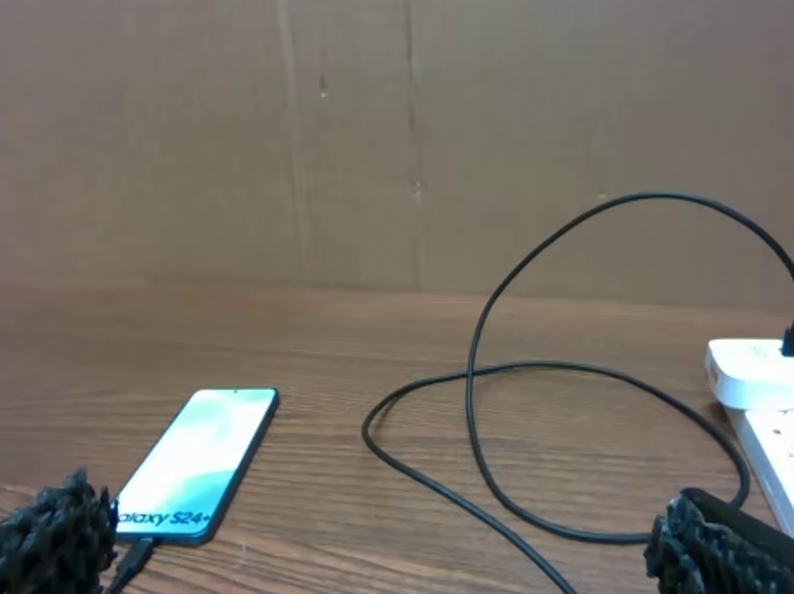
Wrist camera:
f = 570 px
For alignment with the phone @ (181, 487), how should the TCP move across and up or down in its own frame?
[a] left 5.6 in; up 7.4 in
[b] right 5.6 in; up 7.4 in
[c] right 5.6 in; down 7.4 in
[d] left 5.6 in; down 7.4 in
[d]
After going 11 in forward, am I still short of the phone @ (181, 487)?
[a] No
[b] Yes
[a]
